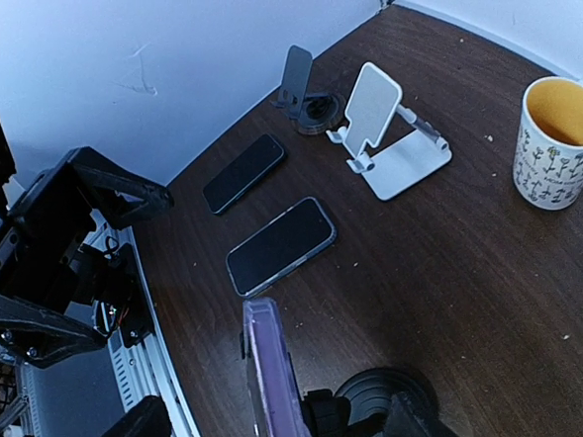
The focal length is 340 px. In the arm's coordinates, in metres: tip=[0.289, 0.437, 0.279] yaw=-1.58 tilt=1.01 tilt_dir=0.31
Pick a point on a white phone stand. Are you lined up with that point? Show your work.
White phone stand: pixel (421, 152)
Going straight down, the gripper lands at: (276, 415)
Gap right in the image ≈ 0.085 m
Gap up in the image ≈ 0.280 m
Image right, in the arm's axes = (cos(yaw), sin(yaw)) = (cos(-1.58), sin(-1.58)) = (-0.009, -1.000)
Image up, in the arm's axes = (-sin(yaw), cos(yaw)) = (1.000, -0.009)
Move = gap right · image right + gap up · image up = 0.085 · (-0.009, -1.000) + 0.280 · (1.000, -0.009) = (0.279, -0.088) m
New position = tip + move = (0.289, 0.437) + (0.279, -0.088) = (0.568, 0.349) m
Length of the move = √(0.279² + (-0.088)²) = 0.293 m
Lined up (within 0.02 m)? 0.293 ≥ 0.02, so no
